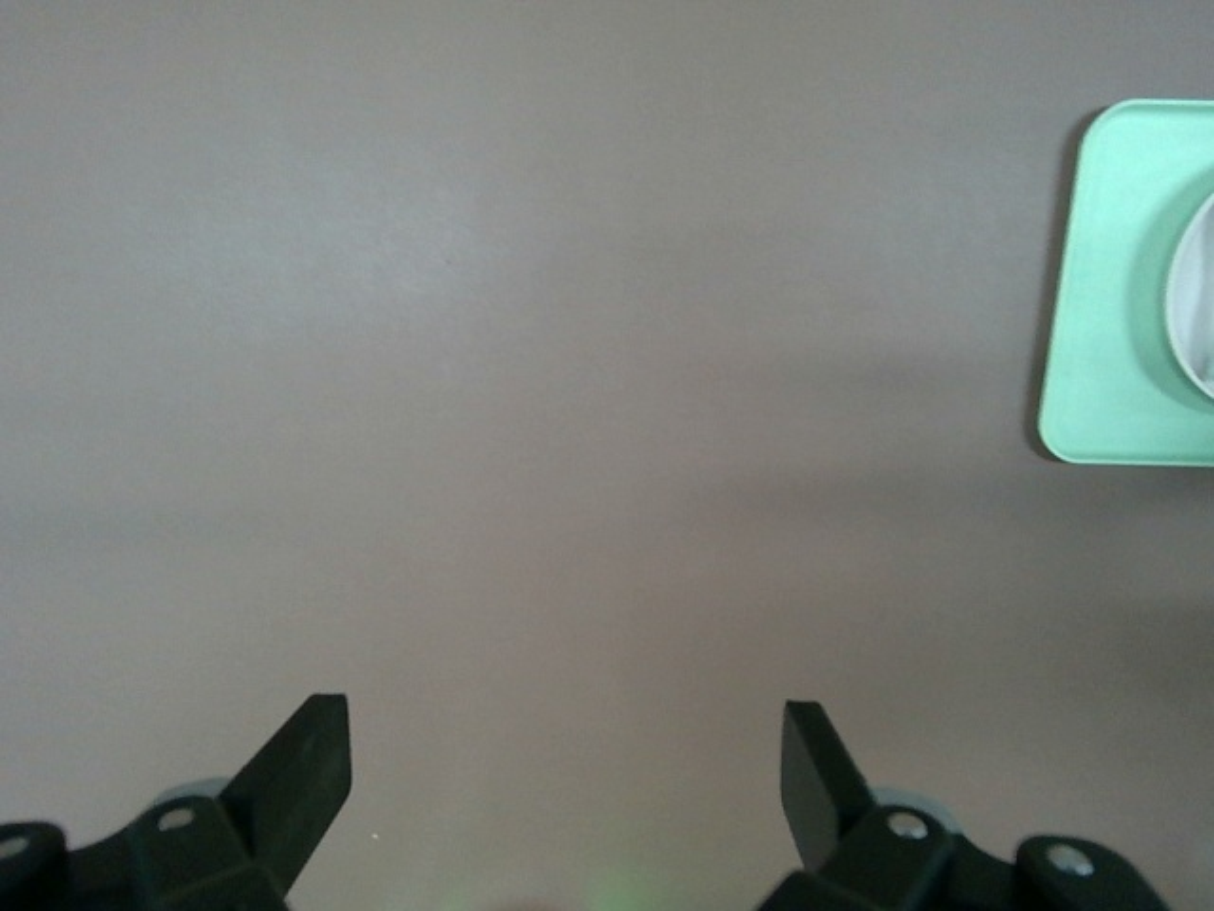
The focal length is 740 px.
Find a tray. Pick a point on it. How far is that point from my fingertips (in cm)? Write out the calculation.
Where the fingertips would meet: pixel (566, 741), depth: about 16.4 cm
Tray: pixel (1120, 399), depth: about 57.1 cm
Forward = object depth - fingertip depth = 57.1 - 16.4 = 40.7 cm
Right of the fingertips: about 40.8 cm
Down from the fingertips: about -11.3 cm
Distance = sqrt(forward^2 + right^2 + down^2) = sqrt(40.7^2 + 40.8^2 + (-11.3)^2) = 58.7 cm
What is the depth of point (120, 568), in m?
0.602
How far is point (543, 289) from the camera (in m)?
0.557
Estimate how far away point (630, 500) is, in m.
0.590
